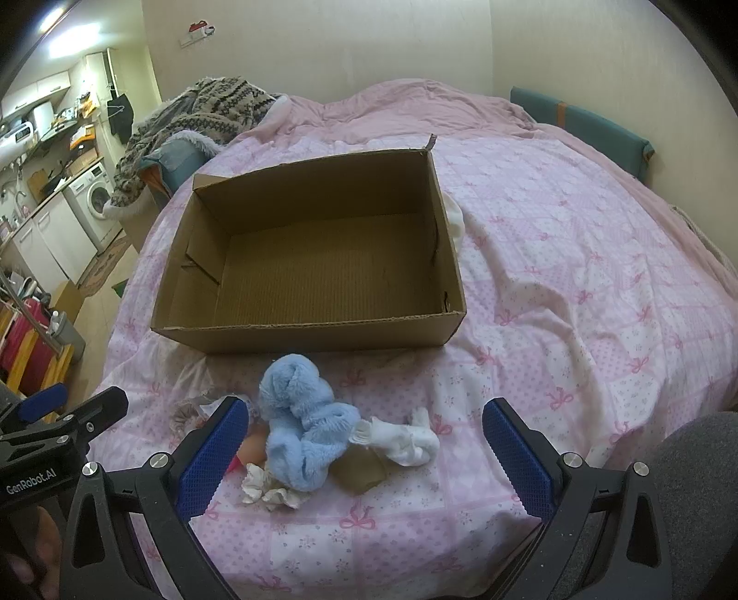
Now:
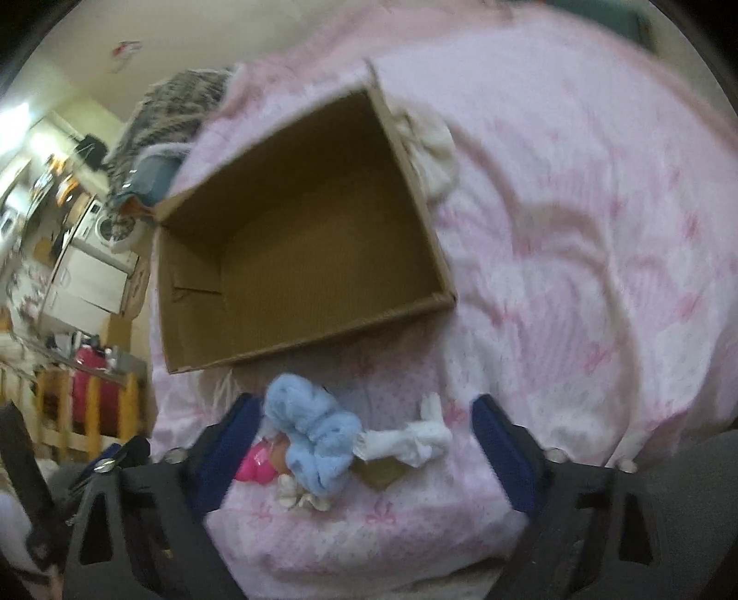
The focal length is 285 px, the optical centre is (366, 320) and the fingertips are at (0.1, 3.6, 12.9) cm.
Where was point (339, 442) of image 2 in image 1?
[339, 427]
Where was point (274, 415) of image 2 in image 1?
[272, 392]
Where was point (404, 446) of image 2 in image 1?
[397, 444]
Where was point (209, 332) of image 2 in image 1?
[198, 311]
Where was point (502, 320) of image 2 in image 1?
[485, 360]
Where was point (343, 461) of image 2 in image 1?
[337, 450]
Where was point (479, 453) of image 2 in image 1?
[462, 464]
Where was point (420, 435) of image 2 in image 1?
[414, 435]
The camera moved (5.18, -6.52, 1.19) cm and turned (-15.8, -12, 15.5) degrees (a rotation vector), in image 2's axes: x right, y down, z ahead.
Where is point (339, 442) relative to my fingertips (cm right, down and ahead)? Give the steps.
Same point in image 1: (339, 427)
Lens distortion: small
Without the rotation = (339, 427) rotated by (15.8, 12, -15.5) degrees = (416, 340)
Shift in y = 340 - 442 = -102 px
Pixels from centre = 340 - 320 = 20 px
Depth = (focal length × move down - pixels from centre × move ahead) / shift = (285 × (-6.52) - 20 × 1.19) / (-102) = (-1858.2 - 23.8) / (-102) = -1882 / (-102) = 18.5 cm
Right of the camera ≈ -1.9 cm
Down from the camera ≈ 8.5 cm
From the fingertips = (right, down, depth) - fingertips = (-1.9, 8.5, 18.5) - (0.1, 3.6, 12.9) = (-2.0, 4.9, 5.6) cm
Is that point where the fingertips would close? no
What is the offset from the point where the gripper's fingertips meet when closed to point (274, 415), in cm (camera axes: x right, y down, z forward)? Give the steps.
Same point in image 1: (272, 392)
Lens distortion: small
Without the rotation = (272, 392) rotated by (15.8, 12, -15.5) degrees = (347, 324)
Shift in y = 324 - 415 = -91 px
Pixels from centre = 324 - 320 = 4 px
Depth = (focal length × move down - pixels from centre × move ahead) / shift = (285 × (-6.52) - 4 × 1.19) / (-91) = (-1858.2 - 4.76) / (-91) = -1862.96 / (-91) = 20.5 cm
Right of the camera ≈ -7.1 cm
Down from the camera ≈ 7.4 cm
From the fingertips = (right, down, depth) - fingertips = (-7.1, 7.4, 20.5) - (0.1, 3.6, 12.9) = (-7.2, 3.8, 7.6) cm
Is that point where the fingertips would close? no
